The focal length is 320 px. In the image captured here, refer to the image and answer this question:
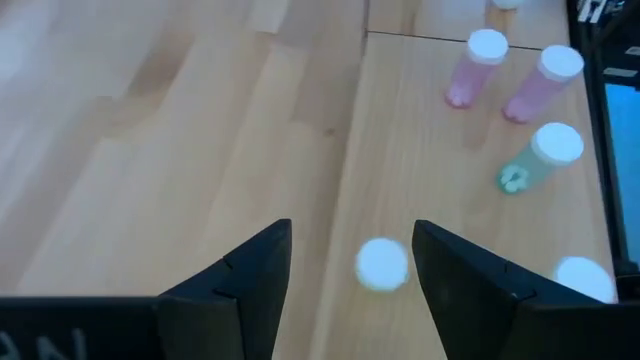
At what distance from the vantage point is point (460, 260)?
7.6cm

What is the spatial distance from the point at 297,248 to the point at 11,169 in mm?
299

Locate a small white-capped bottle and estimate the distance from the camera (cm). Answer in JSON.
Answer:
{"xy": [381, 264], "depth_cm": 16.8}

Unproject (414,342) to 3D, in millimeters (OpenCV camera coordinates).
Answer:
(59, 104, 209)

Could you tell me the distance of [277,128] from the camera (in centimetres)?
32.9

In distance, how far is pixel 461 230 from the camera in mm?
237

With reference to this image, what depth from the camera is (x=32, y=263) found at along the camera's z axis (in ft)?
0.92

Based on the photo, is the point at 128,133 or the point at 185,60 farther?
the point at 185,60

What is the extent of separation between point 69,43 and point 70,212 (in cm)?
22.4

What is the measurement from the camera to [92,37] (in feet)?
1.27

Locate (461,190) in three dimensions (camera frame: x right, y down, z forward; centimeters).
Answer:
(10.7, 0.6, 24.9)

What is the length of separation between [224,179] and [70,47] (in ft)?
0.89

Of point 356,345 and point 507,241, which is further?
point 507,241

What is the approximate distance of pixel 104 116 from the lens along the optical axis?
0.34m

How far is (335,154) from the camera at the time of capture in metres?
0.32

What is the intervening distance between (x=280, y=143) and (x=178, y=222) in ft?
0.39

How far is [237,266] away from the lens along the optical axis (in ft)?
0.23

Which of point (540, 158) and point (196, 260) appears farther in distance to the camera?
point (196, 260)
